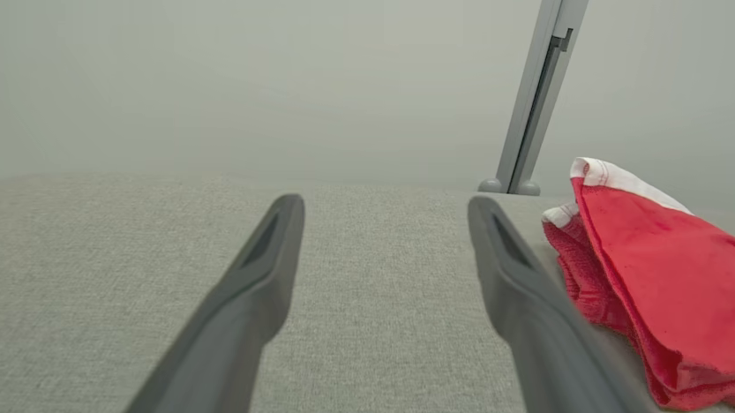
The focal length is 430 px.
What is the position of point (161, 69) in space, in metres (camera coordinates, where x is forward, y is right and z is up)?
(0.656, -0.307, 0.206)

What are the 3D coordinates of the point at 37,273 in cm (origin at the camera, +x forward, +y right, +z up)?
(29.3, -21.4, -4.3)

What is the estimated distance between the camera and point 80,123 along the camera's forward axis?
704 mm

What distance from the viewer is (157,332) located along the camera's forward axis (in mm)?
256

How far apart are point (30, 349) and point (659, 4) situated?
0.800m

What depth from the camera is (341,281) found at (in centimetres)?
30.0

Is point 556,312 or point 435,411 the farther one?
point 435,411

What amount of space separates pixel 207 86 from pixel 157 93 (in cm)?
8.0

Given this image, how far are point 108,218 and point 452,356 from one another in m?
0.286

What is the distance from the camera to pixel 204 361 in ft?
0.221

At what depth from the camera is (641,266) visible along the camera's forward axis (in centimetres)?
26.2

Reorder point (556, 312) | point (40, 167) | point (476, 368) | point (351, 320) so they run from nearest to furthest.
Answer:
point (556, 312)
point (476, 368)
point (351, 320)
point (40, 167)

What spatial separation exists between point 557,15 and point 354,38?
1.000 feet

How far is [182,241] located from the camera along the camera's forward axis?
332 mm

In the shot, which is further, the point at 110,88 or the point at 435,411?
the point at 110,88

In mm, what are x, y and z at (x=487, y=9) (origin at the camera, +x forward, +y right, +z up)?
(599, 175, 287)

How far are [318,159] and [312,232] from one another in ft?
1.291

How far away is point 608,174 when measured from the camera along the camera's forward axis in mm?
284

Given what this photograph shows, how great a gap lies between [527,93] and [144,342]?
2.042 feet

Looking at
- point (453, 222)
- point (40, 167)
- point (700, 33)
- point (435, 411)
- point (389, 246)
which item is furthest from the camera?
point (40, 167)

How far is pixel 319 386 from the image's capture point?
230 millimetres

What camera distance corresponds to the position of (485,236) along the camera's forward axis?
0.091 meters

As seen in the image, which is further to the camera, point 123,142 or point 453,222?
point 123,142
